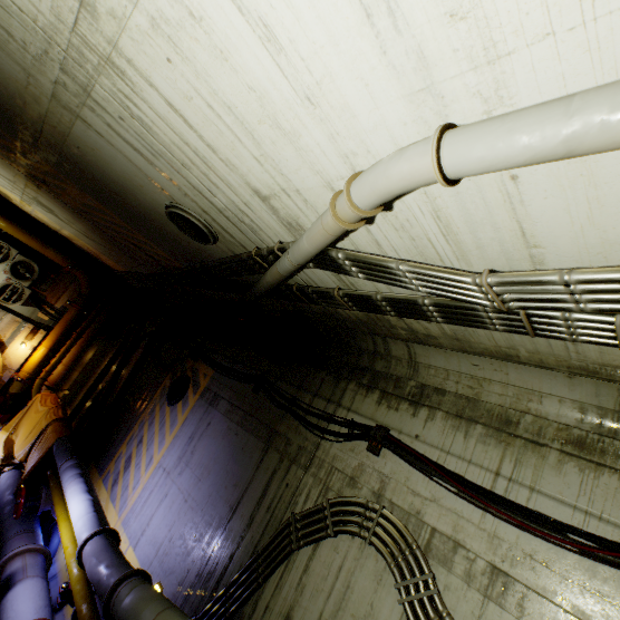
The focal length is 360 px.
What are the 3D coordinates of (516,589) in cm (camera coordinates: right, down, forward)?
(191, 258, 335)

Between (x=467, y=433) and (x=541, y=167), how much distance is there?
3.39 m

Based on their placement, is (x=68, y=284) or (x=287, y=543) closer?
(x=287, y=543)

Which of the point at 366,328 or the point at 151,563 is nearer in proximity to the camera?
the point at 366,328

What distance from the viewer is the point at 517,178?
79.5 inches

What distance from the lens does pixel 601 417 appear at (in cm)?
362

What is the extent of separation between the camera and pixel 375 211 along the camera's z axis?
2.52 meters

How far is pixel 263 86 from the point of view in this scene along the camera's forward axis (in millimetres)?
2312

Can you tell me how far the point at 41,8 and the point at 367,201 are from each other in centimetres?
292

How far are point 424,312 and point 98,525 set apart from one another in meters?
6.46

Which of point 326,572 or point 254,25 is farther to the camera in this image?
point 326,572

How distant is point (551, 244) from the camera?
2.32 m

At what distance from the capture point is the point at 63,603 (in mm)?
5984

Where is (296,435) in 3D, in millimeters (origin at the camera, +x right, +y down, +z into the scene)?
(-237, 2084, 5961)

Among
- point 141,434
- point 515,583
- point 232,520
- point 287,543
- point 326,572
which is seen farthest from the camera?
point 141,434

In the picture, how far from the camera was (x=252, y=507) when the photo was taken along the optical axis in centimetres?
569

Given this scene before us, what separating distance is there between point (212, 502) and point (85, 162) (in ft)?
19.2

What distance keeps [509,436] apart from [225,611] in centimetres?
443

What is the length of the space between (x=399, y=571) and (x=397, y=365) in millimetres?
2545

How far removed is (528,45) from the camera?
1462mm

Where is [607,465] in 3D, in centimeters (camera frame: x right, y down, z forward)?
(282, 148, 344)

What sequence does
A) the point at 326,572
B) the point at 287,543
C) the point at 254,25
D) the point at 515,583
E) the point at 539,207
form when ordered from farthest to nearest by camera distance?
the point at 287,543, the point at 326,572, the point at 515,583, the point at 539,207, the point at 254,25

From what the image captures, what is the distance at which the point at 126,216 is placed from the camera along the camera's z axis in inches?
258
